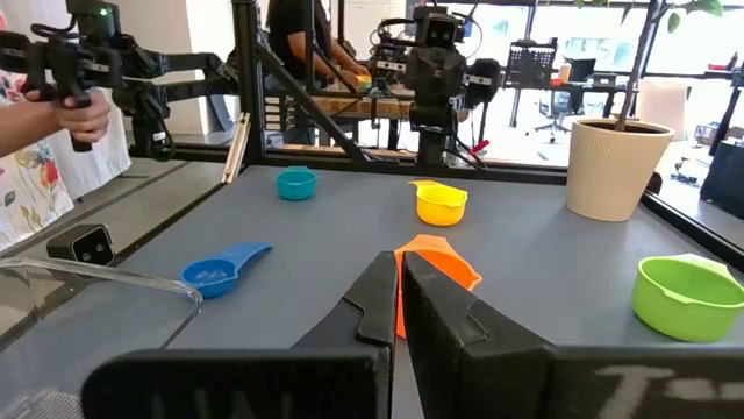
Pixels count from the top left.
| forward gap from the fingertips along the tool axis to the green cup (cm) | 18 |
| the green cup horizontal side vs hand | right |
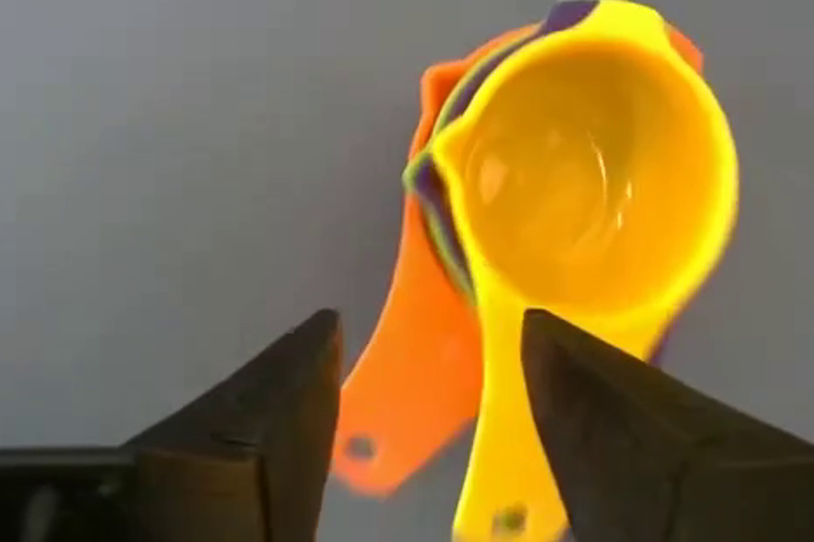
| forward gap from the fingertips along the tool axis to the handle @ (510, 497) (cm) | 2 |
| the handle @ (510, 497) horizontal side vs hand | right |
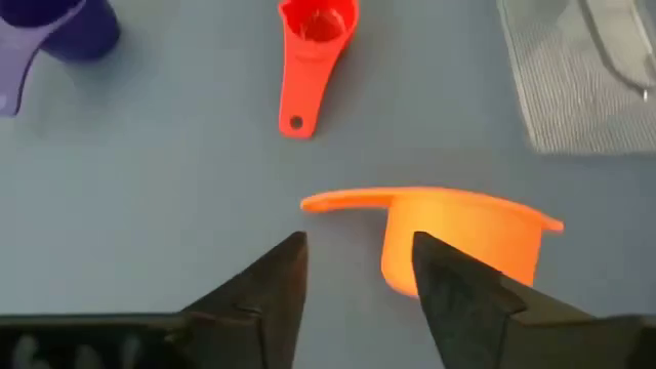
| forward gap from the fingertips along the tool axis to the purple measuring cup (cm) | 17 |
| the purple measuring cup horizontal side vs hand | left |
